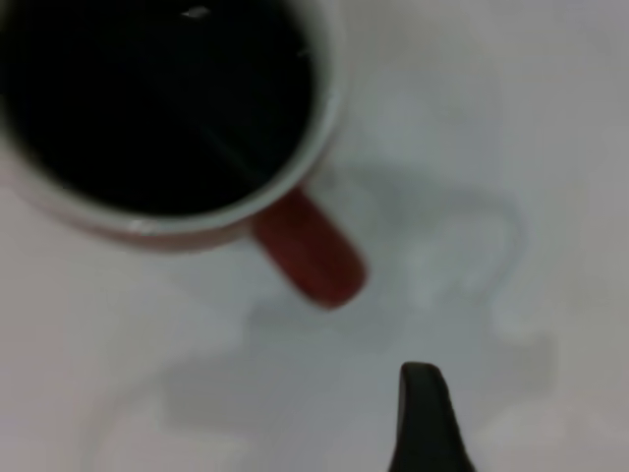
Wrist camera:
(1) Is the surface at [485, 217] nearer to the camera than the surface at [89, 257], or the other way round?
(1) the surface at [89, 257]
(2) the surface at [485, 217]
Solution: 1
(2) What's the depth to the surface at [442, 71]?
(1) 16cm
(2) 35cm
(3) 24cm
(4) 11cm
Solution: 3
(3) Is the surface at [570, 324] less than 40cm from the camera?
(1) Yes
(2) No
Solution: 1
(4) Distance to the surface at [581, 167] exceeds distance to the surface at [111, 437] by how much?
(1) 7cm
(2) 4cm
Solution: 2
